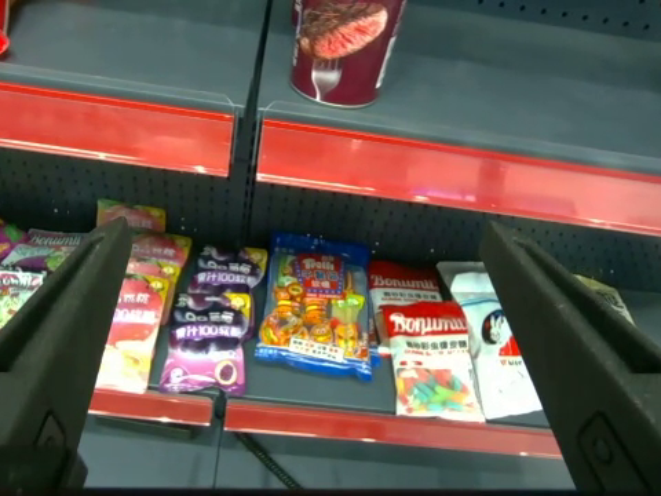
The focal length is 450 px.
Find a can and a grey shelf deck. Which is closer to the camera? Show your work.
Can: pixel (347, 28), depth ~ 27.2 cm
Grey shelf deck: pixel (503, 84), depth ~ 37.5 cm
Compare the depths: 27.2 < 37.5
Closer: can
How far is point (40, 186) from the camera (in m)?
0.738
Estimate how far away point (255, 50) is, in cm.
35.9
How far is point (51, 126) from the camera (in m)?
0.290
